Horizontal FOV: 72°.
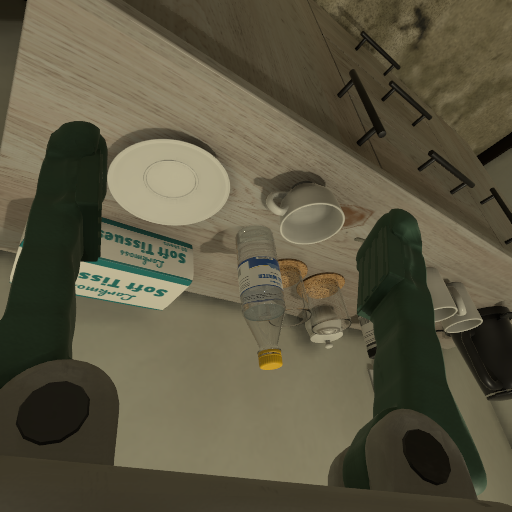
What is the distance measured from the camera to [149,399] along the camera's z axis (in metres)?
0.575

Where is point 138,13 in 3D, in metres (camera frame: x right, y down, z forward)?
(-0.104, -0.215, 0.309)

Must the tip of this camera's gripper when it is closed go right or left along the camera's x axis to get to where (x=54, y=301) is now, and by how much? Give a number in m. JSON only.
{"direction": "left", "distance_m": 0.036}

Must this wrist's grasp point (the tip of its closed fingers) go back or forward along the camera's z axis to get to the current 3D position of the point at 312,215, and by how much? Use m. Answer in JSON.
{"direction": "forward", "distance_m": 0.381}

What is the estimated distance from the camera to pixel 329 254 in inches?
25.60

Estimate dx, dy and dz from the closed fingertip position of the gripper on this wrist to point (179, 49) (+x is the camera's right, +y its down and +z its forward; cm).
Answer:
(-6.8, -17.1, 19.1)

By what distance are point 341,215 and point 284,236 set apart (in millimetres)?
81

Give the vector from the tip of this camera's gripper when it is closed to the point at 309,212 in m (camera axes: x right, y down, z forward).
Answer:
(0.083, -0.043, 0.382)

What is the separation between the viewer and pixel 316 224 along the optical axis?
1.679 ft

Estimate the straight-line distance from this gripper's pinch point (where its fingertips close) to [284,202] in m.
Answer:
0.334

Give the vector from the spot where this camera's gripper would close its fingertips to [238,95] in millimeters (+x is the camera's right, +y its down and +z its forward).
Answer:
(-15, -148, 234)

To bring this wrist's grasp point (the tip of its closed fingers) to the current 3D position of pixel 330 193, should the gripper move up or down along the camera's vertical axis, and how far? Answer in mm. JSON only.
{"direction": "up", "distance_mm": 60}

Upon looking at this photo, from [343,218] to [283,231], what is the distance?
0.082m

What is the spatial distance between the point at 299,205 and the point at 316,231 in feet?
0.274

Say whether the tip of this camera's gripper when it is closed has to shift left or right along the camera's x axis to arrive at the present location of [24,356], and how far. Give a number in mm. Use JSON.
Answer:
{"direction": "left", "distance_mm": 35}

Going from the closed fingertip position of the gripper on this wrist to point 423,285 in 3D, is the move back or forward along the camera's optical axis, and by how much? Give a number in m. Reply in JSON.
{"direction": "back", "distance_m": 0.023}

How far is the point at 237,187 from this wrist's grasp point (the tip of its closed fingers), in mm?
355

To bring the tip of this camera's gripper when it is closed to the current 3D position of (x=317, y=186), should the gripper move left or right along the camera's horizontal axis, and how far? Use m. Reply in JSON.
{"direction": "right", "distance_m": 0.084}

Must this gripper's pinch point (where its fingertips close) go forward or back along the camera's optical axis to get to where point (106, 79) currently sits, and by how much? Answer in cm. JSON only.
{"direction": "forward", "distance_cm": 20.6}

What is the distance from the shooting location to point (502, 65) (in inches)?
48.63
